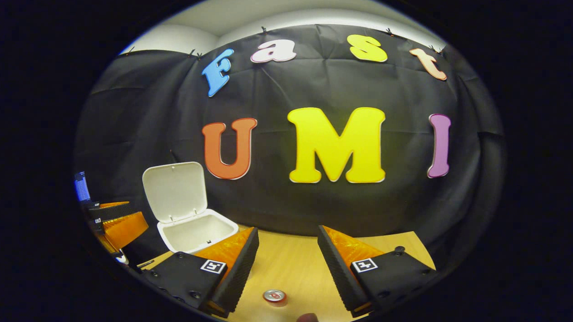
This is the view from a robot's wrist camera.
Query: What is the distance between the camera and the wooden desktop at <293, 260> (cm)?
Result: The camera is 45.7 centimeters from the wooden desktop at <293, 260>.
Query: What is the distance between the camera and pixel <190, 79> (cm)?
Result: The camera is 62.5 centimeters from pixel <190, 79>.
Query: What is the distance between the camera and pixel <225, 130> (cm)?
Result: The camera is 58.8 centimeters from pixel <225, 130>.
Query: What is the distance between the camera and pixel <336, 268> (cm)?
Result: The camera is 6.9 centimeters from pixel <336, 268>.
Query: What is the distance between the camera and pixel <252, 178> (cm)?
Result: The camera is 58.6 centimeters from pixel <252, 178>.
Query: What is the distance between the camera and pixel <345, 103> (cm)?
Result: The camera is 46.8 centimeters from pixel <345, 103>.
